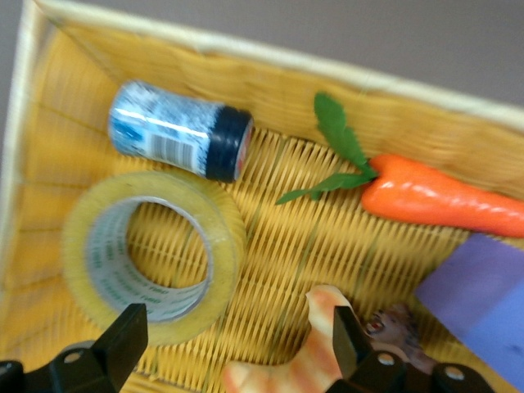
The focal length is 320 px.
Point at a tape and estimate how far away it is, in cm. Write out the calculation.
Location: (104, 280)
Endpoints: (65, 224), (236, 280)
Span in pixels = sqrt((236 - 65)^2 + (280 - 224)^2) = 180 px
Physical span ≈ 11.1 cm
Distance from the camera = focal length * physical span / span in pixels = 320 * 11.1 / 180 = 19.7 cm
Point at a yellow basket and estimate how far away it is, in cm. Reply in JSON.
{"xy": [79, 51], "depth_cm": 19.1}
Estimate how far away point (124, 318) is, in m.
0.13
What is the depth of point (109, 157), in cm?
23.7
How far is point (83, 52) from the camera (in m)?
0.19
